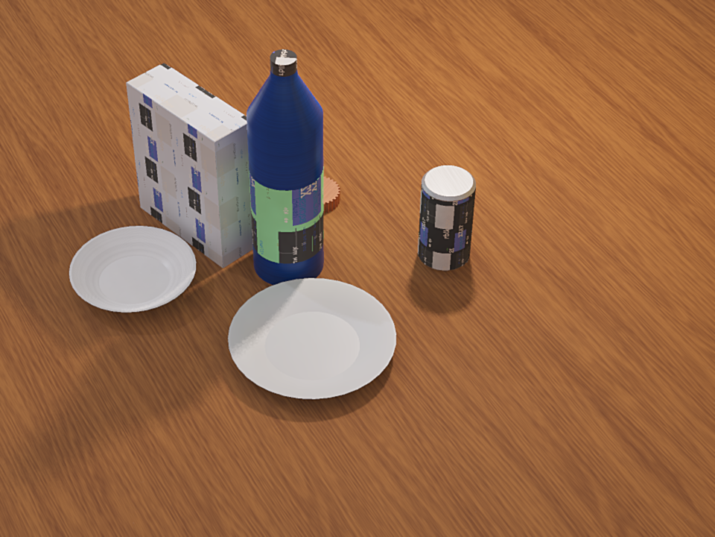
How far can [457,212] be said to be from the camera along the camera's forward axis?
1759 millimetres

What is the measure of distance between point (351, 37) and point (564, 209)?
482mm

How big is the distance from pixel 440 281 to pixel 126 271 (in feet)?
1.275

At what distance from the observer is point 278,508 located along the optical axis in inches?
61.24

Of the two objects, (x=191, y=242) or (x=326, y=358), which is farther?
(x=191, y=242)

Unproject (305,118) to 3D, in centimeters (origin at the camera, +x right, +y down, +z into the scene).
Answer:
(-5.8, -16.9, 164.7)

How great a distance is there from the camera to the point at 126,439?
1622 mm

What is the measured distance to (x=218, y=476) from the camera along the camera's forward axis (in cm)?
158.5

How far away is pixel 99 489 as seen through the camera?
61.84 inches

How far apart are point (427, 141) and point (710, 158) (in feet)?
1.269

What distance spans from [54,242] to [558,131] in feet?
2.317

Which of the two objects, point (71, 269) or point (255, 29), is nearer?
point (71, 269)

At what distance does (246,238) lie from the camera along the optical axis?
1.830 m

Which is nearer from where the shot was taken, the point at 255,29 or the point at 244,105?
the point at 244,105

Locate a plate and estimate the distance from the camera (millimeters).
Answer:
[312, 338], 1734 millimeters

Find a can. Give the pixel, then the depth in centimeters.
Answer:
(446, 218), 176.3 centimeters

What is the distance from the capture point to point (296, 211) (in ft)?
5.646

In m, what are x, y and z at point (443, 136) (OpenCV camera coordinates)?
(0.119, -0.183, 2.027)

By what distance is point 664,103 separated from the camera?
6.855ft
